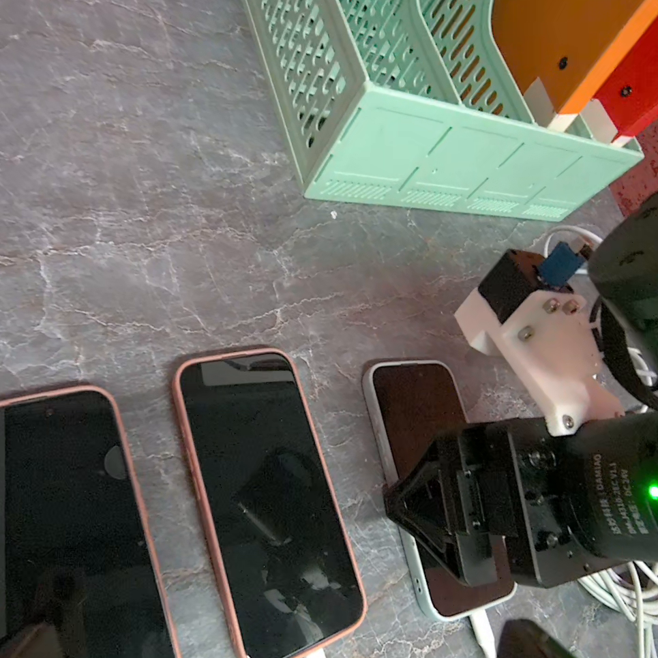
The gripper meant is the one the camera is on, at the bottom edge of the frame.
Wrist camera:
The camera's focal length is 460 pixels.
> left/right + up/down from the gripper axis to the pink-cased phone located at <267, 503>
0.6 cm to the left; 7.6 cm down
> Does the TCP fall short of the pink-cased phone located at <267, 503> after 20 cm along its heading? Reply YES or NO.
NO
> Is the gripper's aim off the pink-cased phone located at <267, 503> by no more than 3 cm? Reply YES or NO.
NO
